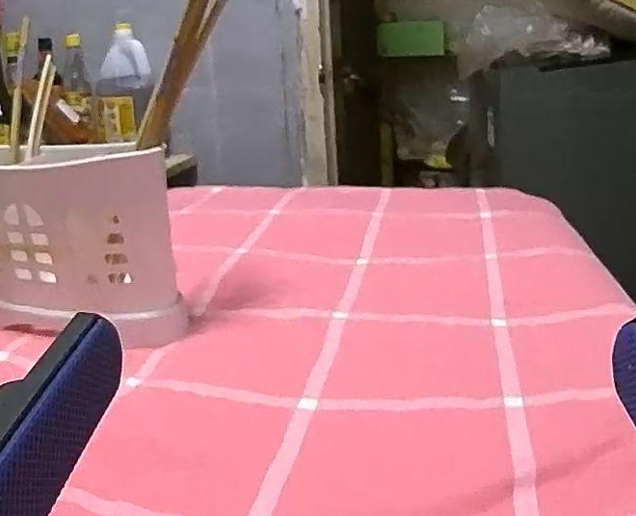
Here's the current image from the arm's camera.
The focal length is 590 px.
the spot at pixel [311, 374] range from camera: 0.35 m
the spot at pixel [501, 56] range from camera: 1.38 m
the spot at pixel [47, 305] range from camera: 0.39 m
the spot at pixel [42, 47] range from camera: 1.03 m
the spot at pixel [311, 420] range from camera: 0.30 m
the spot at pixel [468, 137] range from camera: 1.81 m
